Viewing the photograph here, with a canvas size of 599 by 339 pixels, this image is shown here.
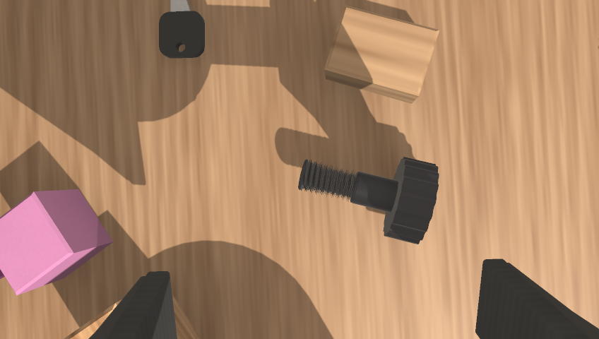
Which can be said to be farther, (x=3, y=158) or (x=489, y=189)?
(x=3, y=158)

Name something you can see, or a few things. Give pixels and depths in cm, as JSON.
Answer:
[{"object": "bolt", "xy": [383, 193], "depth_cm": 13.8}, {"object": "block", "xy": [380, 54], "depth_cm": 14.1}, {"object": "key", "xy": [181, 31], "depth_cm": 16.4}, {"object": "cube", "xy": [48, 238], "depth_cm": 14.3}]

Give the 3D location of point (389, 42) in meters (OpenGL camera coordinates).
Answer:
(0.031, 0.044, -0.141)

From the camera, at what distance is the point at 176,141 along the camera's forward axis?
16.7 centimetres

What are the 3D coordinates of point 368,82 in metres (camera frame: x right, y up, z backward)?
(0.024, 0.031, -0.143)

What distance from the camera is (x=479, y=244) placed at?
0.504 ft

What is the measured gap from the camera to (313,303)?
0.160 m

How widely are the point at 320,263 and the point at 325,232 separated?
12mm

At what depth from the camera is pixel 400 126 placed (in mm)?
157

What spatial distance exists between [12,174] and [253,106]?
0.109m

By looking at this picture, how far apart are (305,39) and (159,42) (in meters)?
0.059

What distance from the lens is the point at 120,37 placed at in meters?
0.170

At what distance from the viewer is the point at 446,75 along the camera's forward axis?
15.6 cm

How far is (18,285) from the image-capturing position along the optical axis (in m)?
0.144

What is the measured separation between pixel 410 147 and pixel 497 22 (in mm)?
57

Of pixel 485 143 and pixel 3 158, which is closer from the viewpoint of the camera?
pixel 485 143

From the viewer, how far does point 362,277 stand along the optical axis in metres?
0.158
